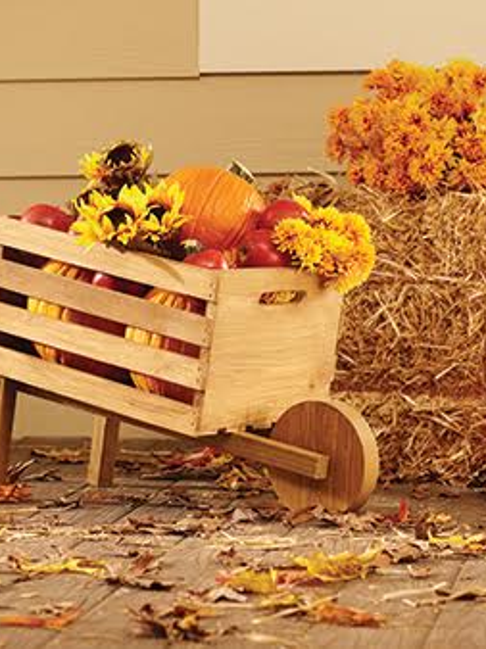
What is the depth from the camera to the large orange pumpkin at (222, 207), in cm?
538.7
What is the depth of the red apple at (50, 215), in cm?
545.0
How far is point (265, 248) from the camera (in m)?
5.249
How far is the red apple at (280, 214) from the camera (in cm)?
531.2
